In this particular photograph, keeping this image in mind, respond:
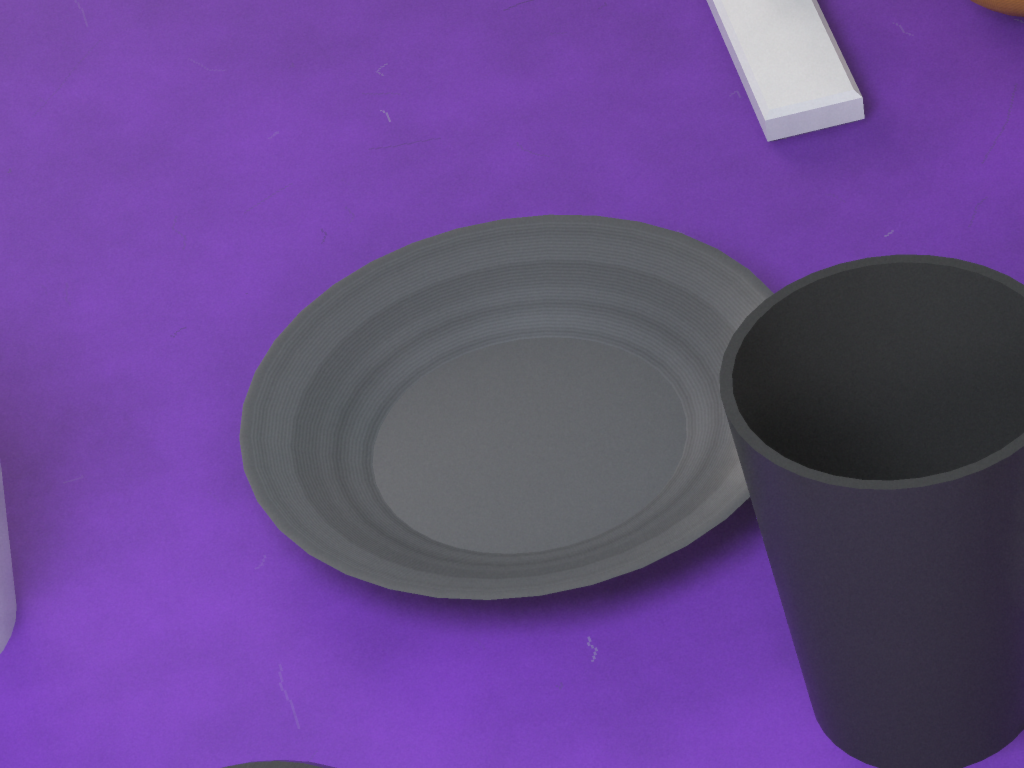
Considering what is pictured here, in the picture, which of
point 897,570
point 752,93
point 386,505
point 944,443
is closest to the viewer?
point 897,570

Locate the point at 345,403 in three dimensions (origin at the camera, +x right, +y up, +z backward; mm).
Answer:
(-46, -5, -1025)

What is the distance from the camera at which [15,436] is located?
104.9 cm

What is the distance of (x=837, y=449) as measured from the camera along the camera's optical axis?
911 millimetres

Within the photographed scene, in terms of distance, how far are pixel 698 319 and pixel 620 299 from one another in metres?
0.026

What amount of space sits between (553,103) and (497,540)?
0.642ft

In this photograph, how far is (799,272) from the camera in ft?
3.461

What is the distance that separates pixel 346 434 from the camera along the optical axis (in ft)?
3.340

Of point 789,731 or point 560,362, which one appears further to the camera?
point 560,362

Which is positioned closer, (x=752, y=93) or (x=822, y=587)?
(x=822, y=587)

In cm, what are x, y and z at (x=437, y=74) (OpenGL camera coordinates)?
(-2.3, 9.7, -115.0)

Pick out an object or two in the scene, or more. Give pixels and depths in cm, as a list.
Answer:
- plate (505, 408): 102.3 cm

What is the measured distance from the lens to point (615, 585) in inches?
38.21

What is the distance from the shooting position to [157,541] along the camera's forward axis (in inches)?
39.68

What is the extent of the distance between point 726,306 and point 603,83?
0.447 feet

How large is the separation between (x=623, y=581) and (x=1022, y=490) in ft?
0.519

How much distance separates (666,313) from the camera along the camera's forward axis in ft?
3.389

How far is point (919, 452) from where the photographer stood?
0.916 metres
